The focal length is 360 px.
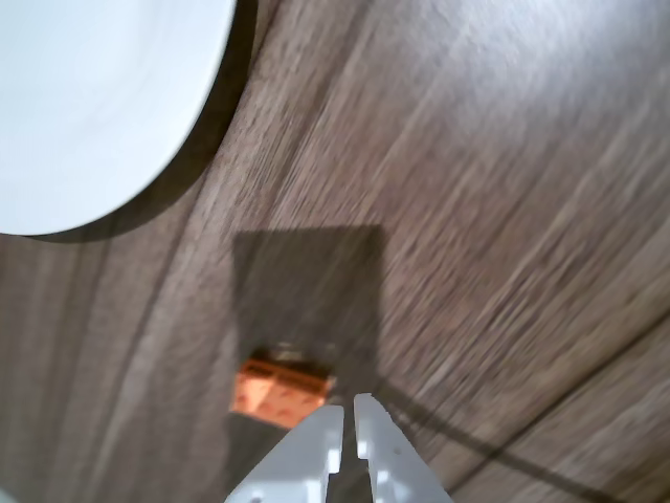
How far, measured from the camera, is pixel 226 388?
0.16m

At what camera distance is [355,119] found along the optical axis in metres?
0.12

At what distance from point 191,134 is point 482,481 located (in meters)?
0.17

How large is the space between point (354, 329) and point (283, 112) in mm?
81

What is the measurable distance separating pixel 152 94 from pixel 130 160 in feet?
0.07

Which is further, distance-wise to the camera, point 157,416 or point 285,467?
point 157,416

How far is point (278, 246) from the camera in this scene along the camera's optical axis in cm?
13.6

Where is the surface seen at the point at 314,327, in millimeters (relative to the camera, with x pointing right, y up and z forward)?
(3, -20, 140)

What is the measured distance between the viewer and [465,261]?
0.390 ft

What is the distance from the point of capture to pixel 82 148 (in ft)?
0.44

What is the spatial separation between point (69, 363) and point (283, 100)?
0.535ft

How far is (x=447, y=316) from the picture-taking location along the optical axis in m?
0.12

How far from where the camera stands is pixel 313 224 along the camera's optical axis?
130 millimetres

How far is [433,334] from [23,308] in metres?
0.20

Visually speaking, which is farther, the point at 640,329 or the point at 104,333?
the point at 104,333

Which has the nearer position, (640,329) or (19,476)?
(640,329)

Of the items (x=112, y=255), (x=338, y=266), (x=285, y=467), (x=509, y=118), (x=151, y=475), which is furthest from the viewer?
(x=151, y=475)

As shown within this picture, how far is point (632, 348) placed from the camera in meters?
0.11

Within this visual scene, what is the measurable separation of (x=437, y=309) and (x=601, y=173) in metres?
0.06

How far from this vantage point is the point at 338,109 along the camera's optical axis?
0.387ft

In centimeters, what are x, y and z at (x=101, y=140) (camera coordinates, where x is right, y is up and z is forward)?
(-7.2, 4.7, 12.8)

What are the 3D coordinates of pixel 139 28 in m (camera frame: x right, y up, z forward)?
(-0.055, 0.082, 0.121)

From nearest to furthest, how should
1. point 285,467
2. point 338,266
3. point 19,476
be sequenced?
1. point 285,467
2. point 338,266
3. point 19,476
